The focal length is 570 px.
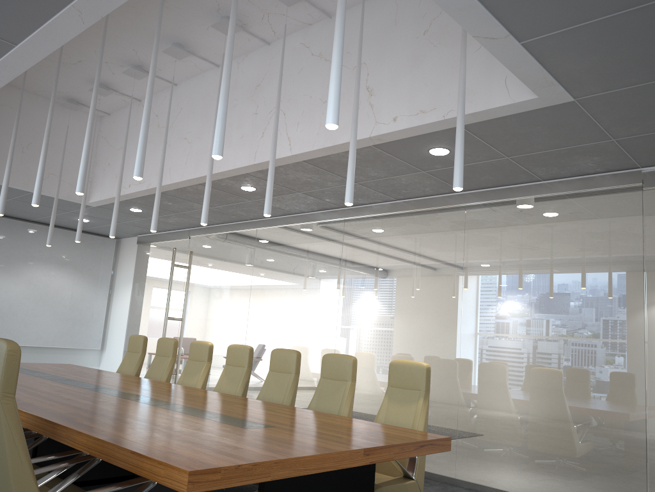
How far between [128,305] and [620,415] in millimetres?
9885

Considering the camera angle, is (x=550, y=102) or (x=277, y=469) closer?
(x=277, y=469)

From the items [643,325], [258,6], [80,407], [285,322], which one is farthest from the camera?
[285,322]

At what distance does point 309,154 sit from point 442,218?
2.14m

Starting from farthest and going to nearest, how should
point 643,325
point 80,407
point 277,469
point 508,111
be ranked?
point 643,325
point 508,111
point 80,407
point 277,469

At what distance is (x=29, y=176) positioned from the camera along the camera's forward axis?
8.80 m

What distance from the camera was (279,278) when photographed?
919 centimetres

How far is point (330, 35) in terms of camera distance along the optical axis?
612 centimetres

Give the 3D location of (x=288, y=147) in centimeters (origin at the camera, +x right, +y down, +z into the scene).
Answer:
(-43, -109, 626)

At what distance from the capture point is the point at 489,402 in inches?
254

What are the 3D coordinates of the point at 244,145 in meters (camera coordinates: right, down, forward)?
(-1.00, -1.20, 6.82)

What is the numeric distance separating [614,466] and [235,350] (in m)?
4.21

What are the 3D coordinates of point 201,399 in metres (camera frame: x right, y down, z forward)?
(-1.18, 1.44, 5.32)

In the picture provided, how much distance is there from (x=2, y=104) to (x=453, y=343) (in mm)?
7439

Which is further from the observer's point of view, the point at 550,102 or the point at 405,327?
the point at 405,327

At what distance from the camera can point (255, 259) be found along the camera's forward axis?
31.8ft

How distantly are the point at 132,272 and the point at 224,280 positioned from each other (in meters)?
3.39

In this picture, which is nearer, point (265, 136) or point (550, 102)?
point (550, 102)

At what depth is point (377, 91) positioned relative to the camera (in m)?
5.51

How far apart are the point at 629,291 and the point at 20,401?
557cm

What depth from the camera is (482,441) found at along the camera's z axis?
6432mm

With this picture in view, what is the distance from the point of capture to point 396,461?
4.53m

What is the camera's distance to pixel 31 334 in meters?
11.5
